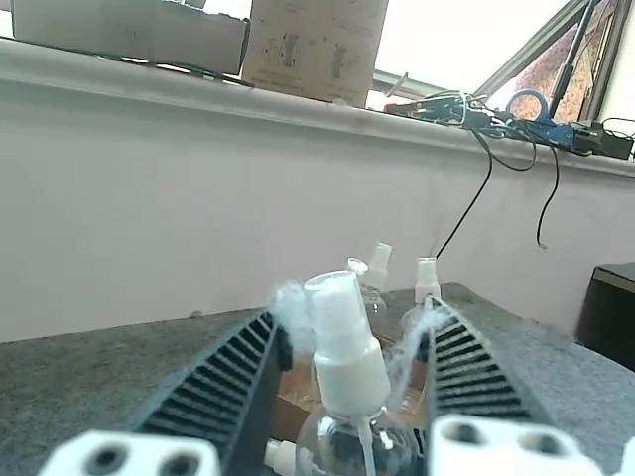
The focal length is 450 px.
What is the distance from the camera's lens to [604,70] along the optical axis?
99.4 cm

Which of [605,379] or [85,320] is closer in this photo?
[85,320]

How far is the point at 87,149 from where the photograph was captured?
1.351 feet

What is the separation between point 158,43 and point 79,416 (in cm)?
31.7

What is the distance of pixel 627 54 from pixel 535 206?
0.451m

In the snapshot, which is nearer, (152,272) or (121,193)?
(121,193)

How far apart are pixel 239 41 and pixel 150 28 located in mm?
75

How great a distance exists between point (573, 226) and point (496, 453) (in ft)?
3.272

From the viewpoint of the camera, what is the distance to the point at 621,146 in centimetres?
81.6

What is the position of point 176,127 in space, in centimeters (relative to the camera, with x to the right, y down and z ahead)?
(-14.1, -11.1, 45.0)

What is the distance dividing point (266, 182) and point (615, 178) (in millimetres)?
804

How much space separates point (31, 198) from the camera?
398 millimetres

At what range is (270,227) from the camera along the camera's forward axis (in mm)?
550

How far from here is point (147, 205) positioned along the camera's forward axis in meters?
0.458

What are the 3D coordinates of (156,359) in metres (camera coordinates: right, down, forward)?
(-0.168, 0.127, 0.470)

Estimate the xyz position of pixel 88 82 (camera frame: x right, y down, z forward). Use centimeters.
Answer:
(-18.7, -12.7, 36.9)

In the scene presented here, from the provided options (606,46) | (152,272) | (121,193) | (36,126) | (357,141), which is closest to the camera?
(36,126)

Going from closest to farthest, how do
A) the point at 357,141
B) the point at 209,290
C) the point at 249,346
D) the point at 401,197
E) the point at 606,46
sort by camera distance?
the point at 249,346 → the point at 209,290 → the point at 357,141 → the point at 401,197 → the point at 606,46

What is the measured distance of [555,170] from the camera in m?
0.829

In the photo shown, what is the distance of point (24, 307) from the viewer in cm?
41.8

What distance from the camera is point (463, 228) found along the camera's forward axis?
0.754 metres

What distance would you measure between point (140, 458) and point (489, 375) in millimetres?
67

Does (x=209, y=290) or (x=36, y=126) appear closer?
(x=36, y=126)
